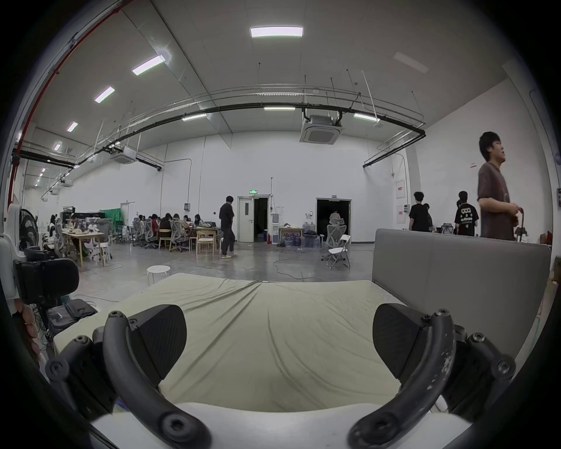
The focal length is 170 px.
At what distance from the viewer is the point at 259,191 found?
750.6 centimetres

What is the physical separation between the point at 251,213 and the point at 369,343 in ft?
23.93

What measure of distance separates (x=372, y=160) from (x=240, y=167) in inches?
246.92

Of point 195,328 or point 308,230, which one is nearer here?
point 195,328

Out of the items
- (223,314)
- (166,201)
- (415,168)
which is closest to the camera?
(223,314)

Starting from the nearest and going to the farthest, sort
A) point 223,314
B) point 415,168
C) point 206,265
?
point 223,314 < point 206,265 < point 415,168

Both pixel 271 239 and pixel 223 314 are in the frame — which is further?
pixel 271 239

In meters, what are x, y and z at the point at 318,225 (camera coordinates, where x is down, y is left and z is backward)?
(0.039, -1.622, -7.070)

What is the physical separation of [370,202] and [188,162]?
31.878 ft

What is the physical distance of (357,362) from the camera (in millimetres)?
478

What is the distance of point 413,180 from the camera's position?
6.11 metres

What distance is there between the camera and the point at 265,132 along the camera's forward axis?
7.38 m

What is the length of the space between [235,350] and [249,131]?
880.5cm

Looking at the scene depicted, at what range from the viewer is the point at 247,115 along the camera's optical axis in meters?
5.83

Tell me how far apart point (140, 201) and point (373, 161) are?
12.36 metres

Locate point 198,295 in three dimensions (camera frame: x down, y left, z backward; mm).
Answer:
(528, 612, -1065)

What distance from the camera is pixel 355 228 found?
684.3 centimetres

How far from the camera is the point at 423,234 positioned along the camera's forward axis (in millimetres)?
967

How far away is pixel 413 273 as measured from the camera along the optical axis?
41.28 inches

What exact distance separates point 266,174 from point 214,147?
11.163 feet

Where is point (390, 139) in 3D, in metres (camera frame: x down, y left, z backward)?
(-4.106, -5.272, -6.134)

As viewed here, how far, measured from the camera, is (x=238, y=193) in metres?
7.66

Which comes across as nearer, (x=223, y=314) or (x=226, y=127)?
(x=223, y=314)
